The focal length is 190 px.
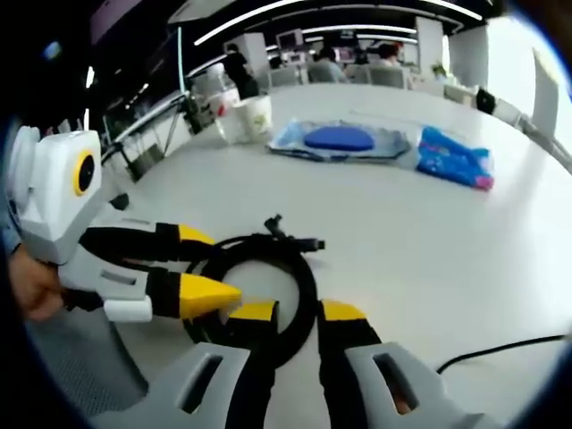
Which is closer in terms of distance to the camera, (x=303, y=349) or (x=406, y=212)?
(x=303, y=349)

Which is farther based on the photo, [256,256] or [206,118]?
[206,118]

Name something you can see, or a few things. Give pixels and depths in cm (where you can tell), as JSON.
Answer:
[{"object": "small blue bag", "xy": [456, 156]}, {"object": "thin black wire", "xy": [500, 349]}, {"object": "paper cup", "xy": [255, 114], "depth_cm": 28.8}, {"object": "coiled black cable", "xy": [267, 268]}, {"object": "white table", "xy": [420, 241], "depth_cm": 13.9}, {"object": "flat blue-and-clear packet", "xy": [340, 140]}]

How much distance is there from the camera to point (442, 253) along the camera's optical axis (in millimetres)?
126

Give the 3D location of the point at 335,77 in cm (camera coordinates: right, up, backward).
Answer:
(45.8, 158.8, -167.3)

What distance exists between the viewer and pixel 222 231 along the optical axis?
189mm

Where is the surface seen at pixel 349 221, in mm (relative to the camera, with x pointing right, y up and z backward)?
(51, -3, -170)

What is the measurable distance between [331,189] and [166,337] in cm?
22.5

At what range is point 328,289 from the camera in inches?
5.11

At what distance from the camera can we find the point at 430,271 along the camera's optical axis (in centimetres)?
11.9

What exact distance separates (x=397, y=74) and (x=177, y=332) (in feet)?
7.307

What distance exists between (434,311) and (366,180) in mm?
156

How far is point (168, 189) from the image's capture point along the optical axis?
28.4 centimetres

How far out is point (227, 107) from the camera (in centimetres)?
30.1

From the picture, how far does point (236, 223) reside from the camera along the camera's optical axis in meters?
0.192

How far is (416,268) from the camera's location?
12.4cm

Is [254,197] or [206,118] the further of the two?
[206,118]

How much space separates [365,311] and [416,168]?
198mm
